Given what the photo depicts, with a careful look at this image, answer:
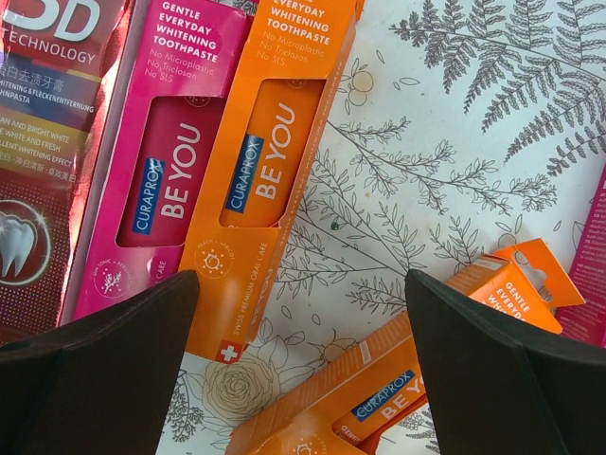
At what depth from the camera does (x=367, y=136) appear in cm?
17.9

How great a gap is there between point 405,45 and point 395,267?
10.6 cm

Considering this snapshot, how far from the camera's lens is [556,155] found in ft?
0.579

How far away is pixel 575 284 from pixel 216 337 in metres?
0.169

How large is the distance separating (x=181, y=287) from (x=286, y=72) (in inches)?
3.55

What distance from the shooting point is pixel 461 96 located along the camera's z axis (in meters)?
0.175

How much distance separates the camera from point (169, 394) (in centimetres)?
11.9

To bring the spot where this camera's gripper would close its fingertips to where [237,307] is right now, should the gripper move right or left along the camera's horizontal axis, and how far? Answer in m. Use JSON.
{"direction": "left", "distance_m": 0.025}

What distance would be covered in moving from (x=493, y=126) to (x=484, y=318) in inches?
4.69

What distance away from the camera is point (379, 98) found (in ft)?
0.580

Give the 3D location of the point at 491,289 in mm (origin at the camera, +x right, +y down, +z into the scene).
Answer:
(77, 24, 151)

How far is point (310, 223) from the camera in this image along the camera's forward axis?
0.183 meters

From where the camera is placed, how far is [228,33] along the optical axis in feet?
0.471

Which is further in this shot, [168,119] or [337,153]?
[337,153]

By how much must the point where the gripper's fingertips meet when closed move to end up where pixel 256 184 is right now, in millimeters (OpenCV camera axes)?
(-18, -39, 3)

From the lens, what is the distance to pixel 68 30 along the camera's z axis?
0.454 ft

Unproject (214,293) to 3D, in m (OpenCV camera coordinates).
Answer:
(-0.036, 0.025, 0.150)

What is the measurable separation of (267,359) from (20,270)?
0.381 ft

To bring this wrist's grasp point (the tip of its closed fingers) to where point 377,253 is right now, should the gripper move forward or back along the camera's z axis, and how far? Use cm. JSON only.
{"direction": "forward", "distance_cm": 3.5}

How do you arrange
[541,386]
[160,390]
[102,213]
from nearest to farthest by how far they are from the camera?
1. [541,386]
2. [160,390]
3. [102,213]

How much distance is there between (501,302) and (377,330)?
60 mm

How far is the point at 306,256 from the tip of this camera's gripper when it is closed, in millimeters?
37

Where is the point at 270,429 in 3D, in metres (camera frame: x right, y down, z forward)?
(-0.015, 0.088, 0.165)

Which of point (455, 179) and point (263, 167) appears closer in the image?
point (263, 167)

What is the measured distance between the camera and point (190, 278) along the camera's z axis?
0.465ft

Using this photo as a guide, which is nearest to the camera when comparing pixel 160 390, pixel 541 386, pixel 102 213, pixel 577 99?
pixel 541 386

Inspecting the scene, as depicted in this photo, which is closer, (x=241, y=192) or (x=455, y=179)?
(x=241, y=192)
